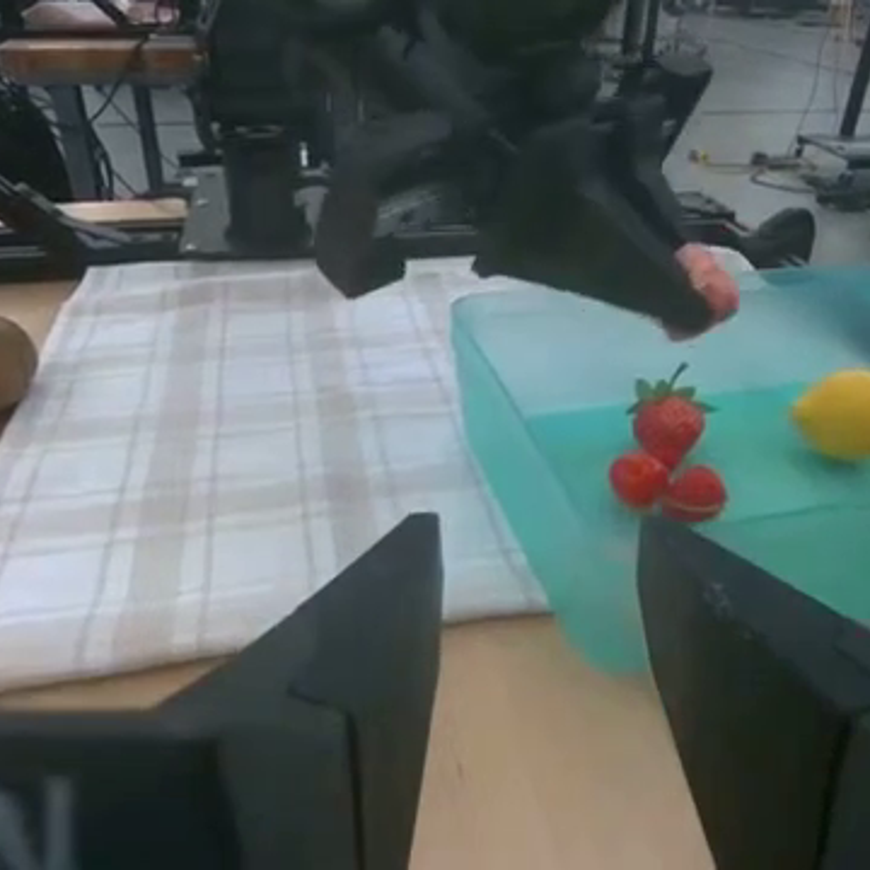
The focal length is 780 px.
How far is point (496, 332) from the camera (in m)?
0.383
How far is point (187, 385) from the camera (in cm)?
43.0
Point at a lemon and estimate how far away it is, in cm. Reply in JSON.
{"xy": [851, 412], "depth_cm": 36.3}
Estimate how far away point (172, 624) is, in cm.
28.5
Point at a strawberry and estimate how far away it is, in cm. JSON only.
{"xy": [670, 414], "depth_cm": 36.6}
